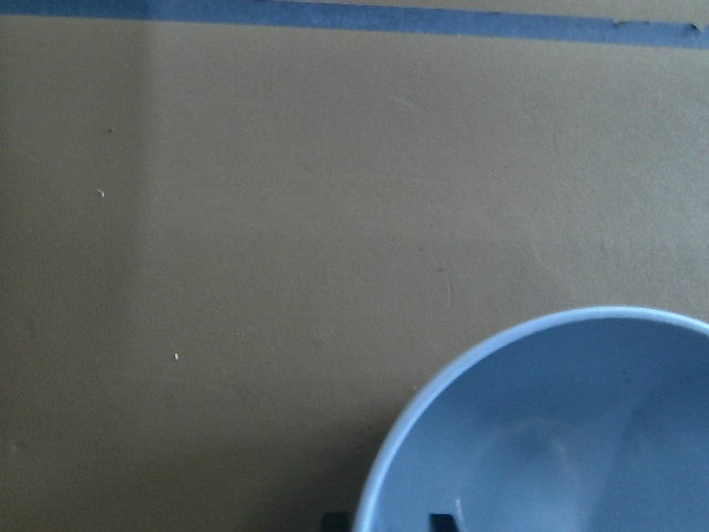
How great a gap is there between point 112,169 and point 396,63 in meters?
0.109

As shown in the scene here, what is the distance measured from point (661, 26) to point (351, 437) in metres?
0.191

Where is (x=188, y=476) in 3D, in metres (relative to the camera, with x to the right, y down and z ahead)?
(-0.057, 0.071, 0.177)

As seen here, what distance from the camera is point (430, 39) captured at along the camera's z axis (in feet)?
0.622

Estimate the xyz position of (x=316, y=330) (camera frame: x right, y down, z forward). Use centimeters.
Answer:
(-1.4, 2.2, 18.1)

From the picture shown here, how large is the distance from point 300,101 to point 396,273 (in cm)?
7.1

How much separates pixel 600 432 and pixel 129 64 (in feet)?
0.691

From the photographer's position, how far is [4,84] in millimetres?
184

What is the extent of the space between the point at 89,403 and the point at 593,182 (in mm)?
195

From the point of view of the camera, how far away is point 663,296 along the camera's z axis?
0.186 metres

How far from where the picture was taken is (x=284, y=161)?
7.29 inches

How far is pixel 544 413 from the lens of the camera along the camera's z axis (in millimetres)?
175

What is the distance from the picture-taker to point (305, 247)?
18.3 cm

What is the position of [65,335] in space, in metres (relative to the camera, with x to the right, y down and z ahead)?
(-0.100, 0.023, 0.179)

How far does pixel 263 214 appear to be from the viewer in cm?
18.4

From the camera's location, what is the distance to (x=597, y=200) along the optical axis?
188 mm

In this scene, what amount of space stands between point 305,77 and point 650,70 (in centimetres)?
12.9

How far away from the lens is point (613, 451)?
0.176 m
